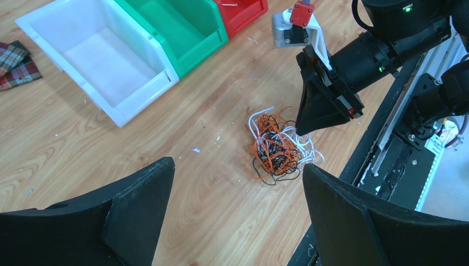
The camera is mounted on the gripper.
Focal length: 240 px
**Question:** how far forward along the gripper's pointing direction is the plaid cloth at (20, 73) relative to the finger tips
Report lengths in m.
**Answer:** 0.216 metres.

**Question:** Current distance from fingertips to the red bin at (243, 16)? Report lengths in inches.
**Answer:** 14.9 inches.

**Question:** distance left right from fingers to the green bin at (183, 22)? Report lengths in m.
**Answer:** 0.113 metres left.

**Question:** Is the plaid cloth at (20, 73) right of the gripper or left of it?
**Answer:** Left.

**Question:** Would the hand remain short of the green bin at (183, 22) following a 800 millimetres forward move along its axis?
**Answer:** No.

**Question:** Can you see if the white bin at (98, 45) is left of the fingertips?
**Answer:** Yes.

